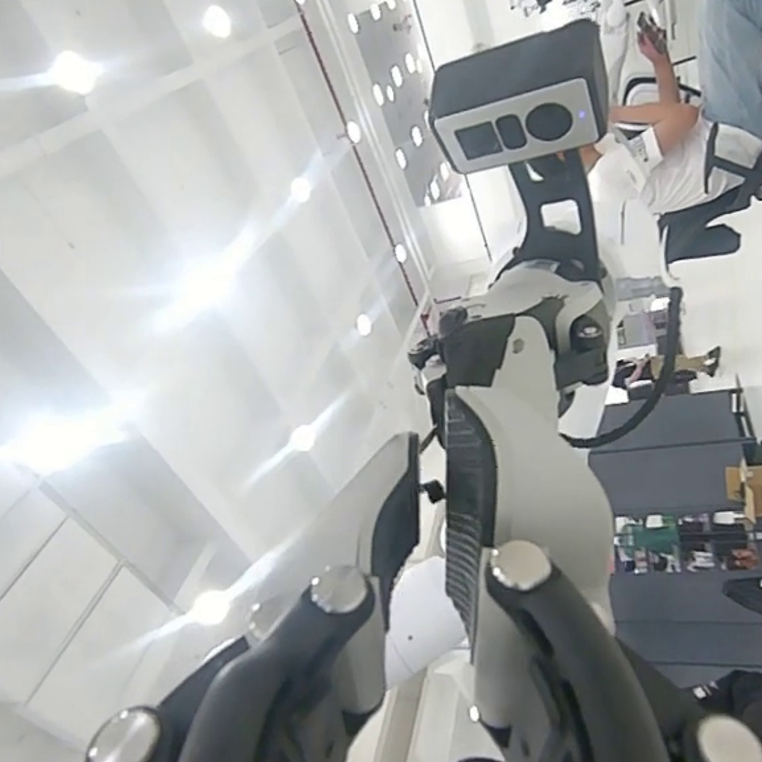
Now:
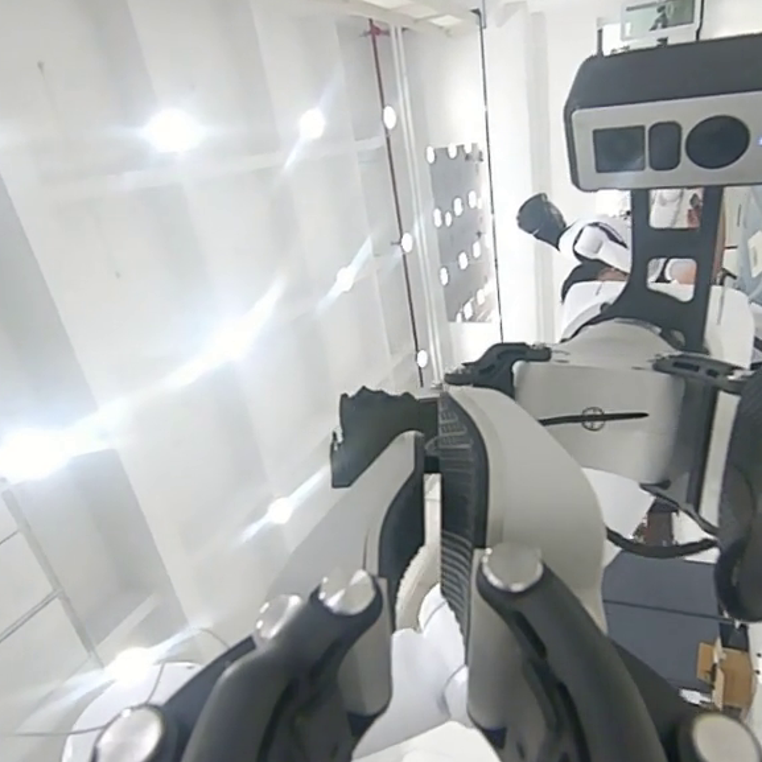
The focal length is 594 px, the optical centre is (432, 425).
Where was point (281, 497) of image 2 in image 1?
[301, 425]
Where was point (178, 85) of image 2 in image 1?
[62, 15]
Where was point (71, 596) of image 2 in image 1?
[136, 562]
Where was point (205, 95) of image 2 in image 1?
[93, 20]
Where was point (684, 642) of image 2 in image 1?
[710, 471]
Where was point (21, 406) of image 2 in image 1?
[26, 401]
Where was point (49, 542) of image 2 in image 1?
[98, 519]
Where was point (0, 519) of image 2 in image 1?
[47, 511]
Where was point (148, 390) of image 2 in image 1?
[140, 355]
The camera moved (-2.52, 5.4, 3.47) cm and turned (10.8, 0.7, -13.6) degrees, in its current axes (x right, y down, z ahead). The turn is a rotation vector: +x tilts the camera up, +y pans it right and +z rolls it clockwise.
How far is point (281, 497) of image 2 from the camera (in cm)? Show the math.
Same point in image 1: (301, 425)
Lens distortion: small
With the camera's turn undone = (301, 425) rotated by (-10.8, -0.7, 13.6) degrees = (282, 505)
Disparity in y = 505 − 497 = 8 px, too small to triangulate
Depth ≈ 544.1 cm
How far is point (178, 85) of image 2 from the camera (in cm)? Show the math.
Same point in image 1: (62, 15)
Lens distortion: small
With the camera's turn undone = (62, 15) rotated by (-10.8, -0.7, 13.6) degrees = (177, 95)
Disparity in y = 95 − 85 = 10 px
Pixels from centre = 95 − 425 = -330 px
Depth = (focal length × move down − pixels from centre × move ahead) / disparity = (594 × 5.4 − (-330) × 3.47) / 10 = (3207.6 − (-1145.1)) / 10 = 4352.7 / 10 = 435.3 cm
